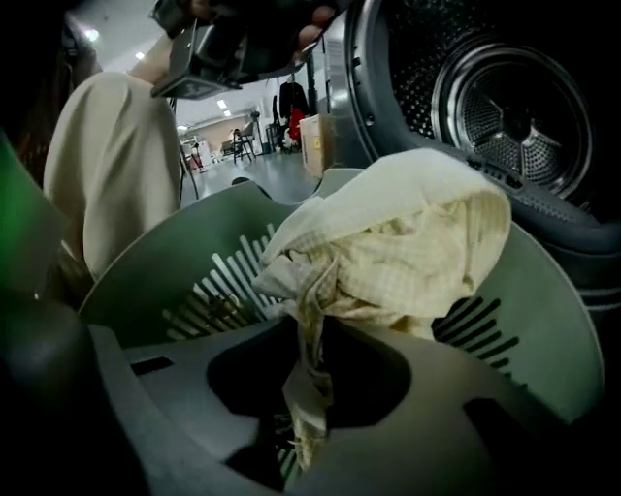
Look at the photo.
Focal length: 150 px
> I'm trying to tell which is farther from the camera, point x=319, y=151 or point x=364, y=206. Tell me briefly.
As for point x=319, y=151 and point x=364, y=206, the farther away is point x=319, y=151.
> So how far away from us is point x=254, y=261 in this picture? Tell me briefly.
In camera coordinates, point x=254, y=261 has a depth of 20.3 cm.
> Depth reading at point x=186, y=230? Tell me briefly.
The z-distance from the camera to point x=186, y=230 is 12.3 cm.
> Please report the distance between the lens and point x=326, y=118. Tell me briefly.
Seen from the camera, point x=326, y=118 lies at a depth of 78.8 cm.
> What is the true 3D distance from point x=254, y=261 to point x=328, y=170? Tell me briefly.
A string stretched from point x=254, y=261 to point x=328, y=170 would measure 15.9 cm.
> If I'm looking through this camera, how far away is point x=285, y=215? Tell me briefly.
Point x=285, y=215 has a depth from the camera of 20.1 cm.
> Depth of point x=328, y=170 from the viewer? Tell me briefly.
Point x=328, y=170 has a depth from the camera of 17.2 cm.
